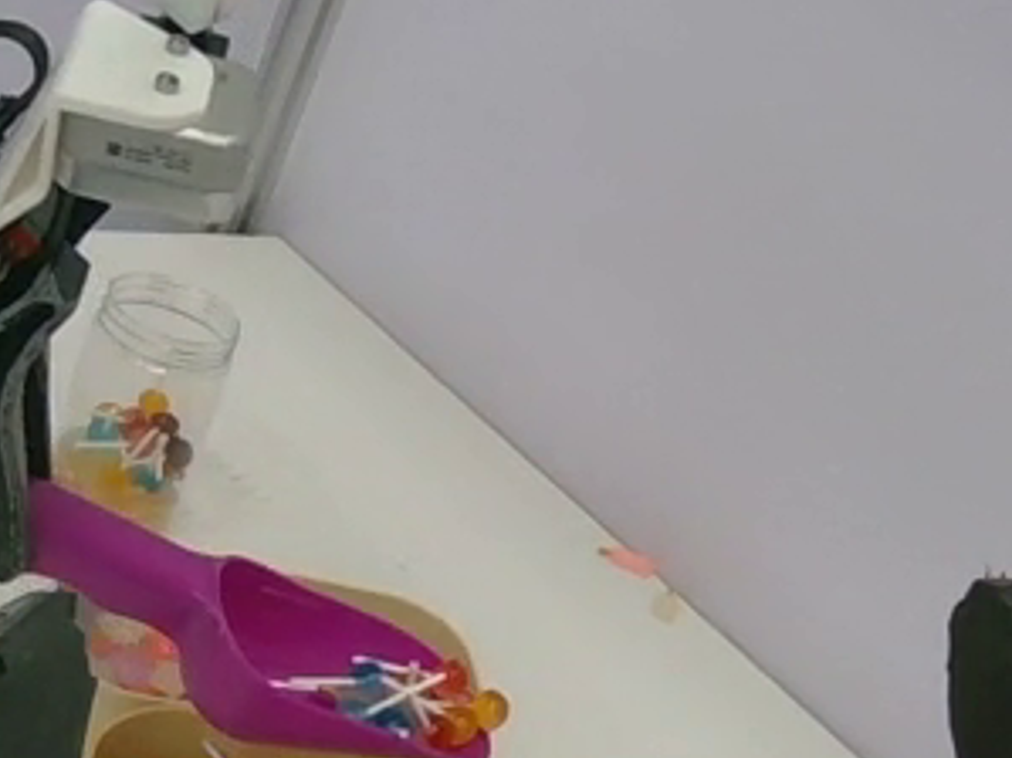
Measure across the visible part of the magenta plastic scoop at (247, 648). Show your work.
Real size ≈ 5.4 cm
Edge pixels: (213, 724), (280, 576)
Apparent size = √((280 − 213)² + (724 − 576)²) = 162 px
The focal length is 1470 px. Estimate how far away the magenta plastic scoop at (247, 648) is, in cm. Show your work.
Distance = focal length × real size / apparent size = 1470 × 5.4 / 162 = 49.0 cm
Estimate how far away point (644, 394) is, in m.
0.888
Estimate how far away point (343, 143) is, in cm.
104.7
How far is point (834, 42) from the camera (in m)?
0.788
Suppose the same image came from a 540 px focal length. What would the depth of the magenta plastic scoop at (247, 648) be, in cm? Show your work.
Distance = focal length × real size / apparent size = 540 × 5.4 / 162 = 18.0 cm
